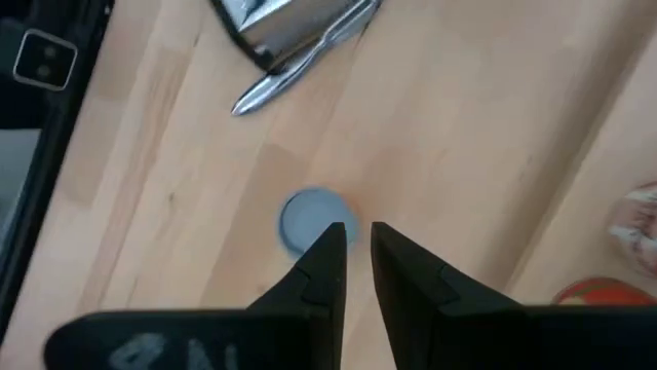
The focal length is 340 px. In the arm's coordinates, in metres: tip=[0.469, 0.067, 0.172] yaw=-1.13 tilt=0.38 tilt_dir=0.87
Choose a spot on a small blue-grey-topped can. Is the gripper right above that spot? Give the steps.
Small blue-grey-topped can: at (315, 207)
Where the gripper would land: (374, 202)
Error right in the image ≈ -0.045 m
Error up in the image ≈ -0.002 m
Image right, in the arm's axes = (cos(yaw), sin(yaw)) = (cos(-1.13), sin(-1.13)) = (0.427, -0.904)
Image up, in the arm's axes = (-sin(yaw), cos(yaw)) = (0.904, 0.427)
Move = error right · image right + error up · image up = -0.045 · (0.427, -0.904) + (-0.002) · (0.904, 0.427) = (-0.021, 0.040) m
Target = tip + move = (0.469, 0.067) + (-0.021, 0.040) = (0.448, 0.107) m
Distance to move = √((-0.021)² + 0.040²) = 0.045 m
Lined up (within 0.02 m)? 0.045 ≥ 0.02, so no
